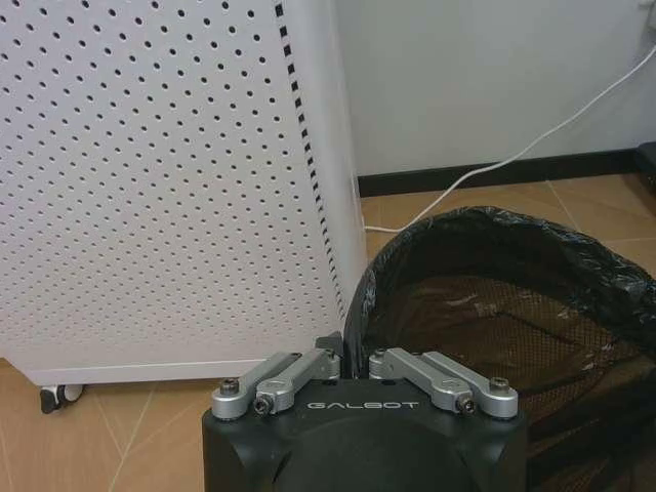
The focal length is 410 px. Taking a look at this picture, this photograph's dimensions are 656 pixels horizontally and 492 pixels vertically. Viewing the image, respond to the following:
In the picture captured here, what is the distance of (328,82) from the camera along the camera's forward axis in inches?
13.92

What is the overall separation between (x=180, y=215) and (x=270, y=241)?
0.311 ft

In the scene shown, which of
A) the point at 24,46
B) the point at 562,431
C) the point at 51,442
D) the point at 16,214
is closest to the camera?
the point at 562,431

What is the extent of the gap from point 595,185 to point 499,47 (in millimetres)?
394

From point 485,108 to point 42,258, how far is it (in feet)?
2.76

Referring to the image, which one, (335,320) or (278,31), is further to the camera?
(335,320)

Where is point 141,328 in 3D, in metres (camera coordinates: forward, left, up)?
(0.542, 0.254, -0.105)

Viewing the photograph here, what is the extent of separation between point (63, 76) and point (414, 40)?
65.8 cm

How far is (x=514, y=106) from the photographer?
859mm

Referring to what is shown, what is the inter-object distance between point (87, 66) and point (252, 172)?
154mm

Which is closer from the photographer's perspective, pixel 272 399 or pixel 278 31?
pixel 272 399

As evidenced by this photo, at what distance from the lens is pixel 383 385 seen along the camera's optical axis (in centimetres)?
14.2

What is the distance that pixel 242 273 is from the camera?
0.47 meters

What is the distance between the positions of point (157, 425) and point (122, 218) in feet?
1.25

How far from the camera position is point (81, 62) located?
0.32m

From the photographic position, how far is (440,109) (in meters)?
0.87

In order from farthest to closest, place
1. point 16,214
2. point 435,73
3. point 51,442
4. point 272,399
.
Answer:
1. point 435,73
2. point 51,442
3. point 16,214
4. point 272,399

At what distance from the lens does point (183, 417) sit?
0.64 meters

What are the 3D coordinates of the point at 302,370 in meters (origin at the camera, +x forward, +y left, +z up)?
(0.149, 0.010, -0.044)

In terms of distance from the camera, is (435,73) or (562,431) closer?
(562,431)

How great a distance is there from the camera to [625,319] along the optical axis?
27.4 cm

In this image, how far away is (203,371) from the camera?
60.3cm

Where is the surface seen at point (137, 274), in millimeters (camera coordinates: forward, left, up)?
(473, 227, -28)
